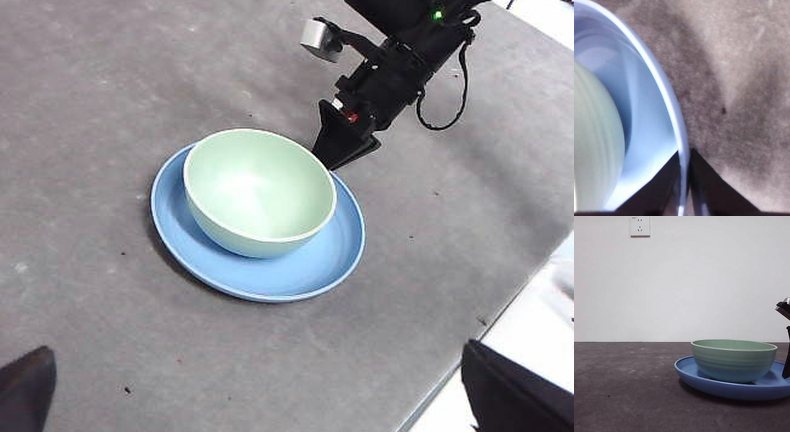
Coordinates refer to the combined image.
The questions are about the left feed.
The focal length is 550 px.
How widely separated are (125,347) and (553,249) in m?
0.46

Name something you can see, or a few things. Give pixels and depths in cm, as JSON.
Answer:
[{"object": "bowl", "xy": [259, 192], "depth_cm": 54.5}, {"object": "plate", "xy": [264, 283], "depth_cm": 47.2}]

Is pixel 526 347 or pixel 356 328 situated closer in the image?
pixel 356 328

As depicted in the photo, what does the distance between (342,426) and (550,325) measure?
24.3 cm

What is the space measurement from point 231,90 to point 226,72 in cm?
3.6

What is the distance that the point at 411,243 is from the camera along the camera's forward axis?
1.837 feet

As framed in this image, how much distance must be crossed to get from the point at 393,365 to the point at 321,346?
6.3 centimetres

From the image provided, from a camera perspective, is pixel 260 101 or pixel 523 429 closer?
pixel 523 429

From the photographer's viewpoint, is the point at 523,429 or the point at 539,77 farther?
the point at 539,77

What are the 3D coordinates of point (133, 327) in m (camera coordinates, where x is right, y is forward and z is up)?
(-0.119, 0.422, -0.086)

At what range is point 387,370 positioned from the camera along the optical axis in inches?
17.89

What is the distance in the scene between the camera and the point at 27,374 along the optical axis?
0.11m

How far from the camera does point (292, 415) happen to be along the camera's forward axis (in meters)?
0.41

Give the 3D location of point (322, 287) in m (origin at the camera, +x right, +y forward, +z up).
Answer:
(0.031, 0.472, -0.061)

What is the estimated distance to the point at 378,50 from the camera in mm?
503

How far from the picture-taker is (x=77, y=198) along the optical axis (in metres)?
0.49

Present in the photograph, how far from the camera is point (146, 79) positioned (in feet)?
2.07

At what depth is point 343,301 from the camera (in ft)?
1.61
